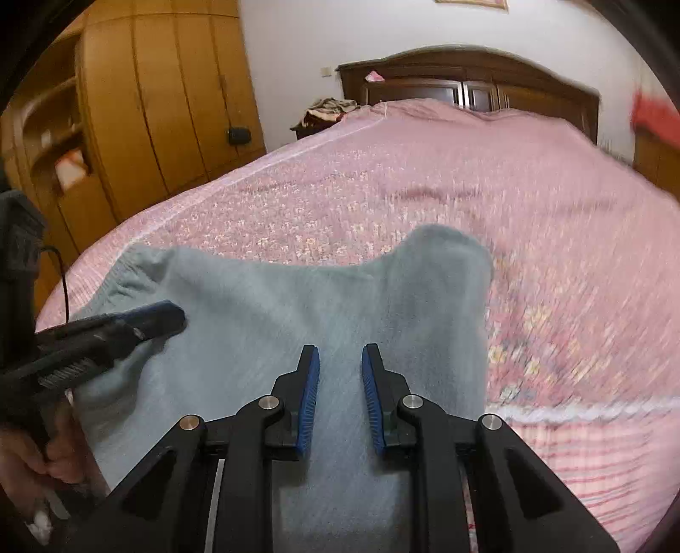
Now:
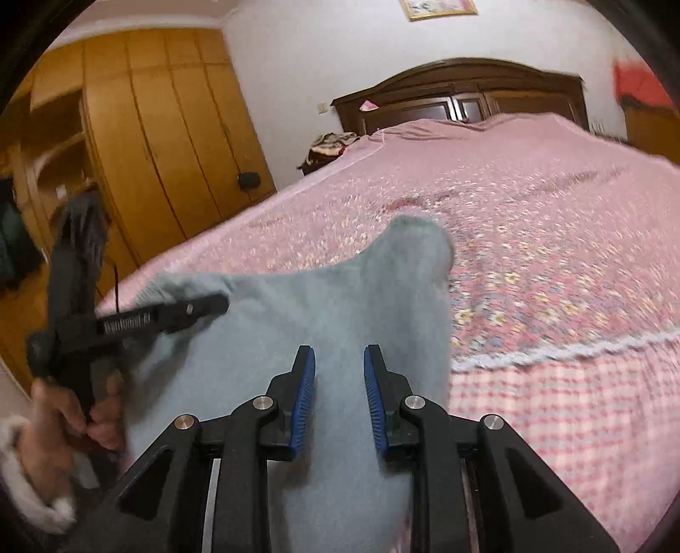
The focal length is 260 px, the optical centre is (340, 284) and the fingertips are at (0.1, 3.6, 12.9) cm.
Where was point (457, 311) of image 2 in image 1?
[490, 347]
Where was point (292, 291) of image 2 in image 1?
[295, 287]
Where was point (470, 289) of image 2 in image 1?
[501, 319]
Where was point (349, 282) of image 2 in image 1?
[368, 292]
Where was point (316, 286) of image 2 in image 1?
[326, 287]
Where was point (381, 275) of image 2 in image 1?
[409, 292]
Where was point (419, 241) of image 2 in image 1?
[460, 263]
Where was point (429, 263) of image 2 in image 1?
[470, 292]
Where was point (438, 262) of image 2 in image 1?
[482, 290]
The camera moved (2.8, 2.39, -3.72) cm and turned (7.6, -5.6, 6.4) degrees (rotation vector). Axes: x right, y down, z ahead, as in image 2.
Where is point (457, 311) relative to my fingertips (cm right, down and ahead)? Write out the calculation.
Same point in image 1: (490, 347)
Lens distortion: too large to triangulate
Depth ≈ 13.9 cm
Right of the camera ≈ 6.8 cm
Down from the camera ≈ 1.5 cm
Offset = (right, down, depth) - fingertips = (6.8, 1.5, 13.9) - (0.1, 3.6, 12.9) = (6.7, -2.1, 1.0) cm
Between the fingers? no
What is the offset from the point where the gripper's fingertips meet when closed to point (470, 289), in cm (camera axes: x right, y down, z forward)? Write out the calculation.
Same point in image 1: (501, 319)
Lens distortion: too large to triangulate
Depth ≈ 15.2 cm
Right of the camera ≈ 8.3 cm
Down from the camera ≈ 0.3 cm
Offset = (right, down, depth) - fingertips = (8.3, 0.3, 15.2) - (0.1, 3.6, 12.9) = (8.2, -3.3, 2.3) cm
Between the fingers? no
